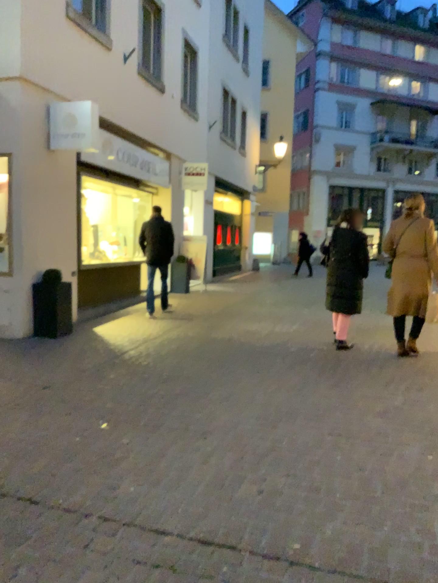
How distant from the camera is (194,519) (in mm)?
2215

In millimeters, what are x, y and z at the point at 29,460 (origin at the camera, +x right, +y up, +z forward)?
(-1115, -1037, 2883)

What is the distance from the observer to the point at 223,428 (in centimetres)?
327

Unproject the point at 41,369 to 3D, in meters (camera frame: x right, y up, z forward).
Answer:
(-1.78, -0.84, 4.89)

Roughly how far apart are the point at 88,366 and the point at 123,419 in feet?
5.19

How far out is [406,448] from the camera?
9.36ft

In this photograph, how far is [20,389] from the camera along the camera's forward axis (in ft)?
14.0

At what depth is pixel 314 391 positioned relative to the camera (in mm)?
3980

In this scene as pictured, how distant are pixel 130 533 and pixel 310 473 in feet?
3.25

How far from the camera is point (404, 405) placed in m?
3.58

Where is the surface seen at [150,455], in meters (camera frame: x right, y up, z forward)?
(-0.40, -1.01, 2.88)

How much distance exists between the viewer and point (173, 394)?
402 centimetres

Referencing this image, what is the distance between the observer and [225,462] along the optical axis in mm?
2768

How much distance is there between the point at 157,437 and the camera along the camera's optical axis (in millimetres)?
3145

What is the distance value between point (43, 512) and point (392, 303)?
369cm

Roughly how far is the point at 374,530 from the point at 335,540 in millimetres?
183
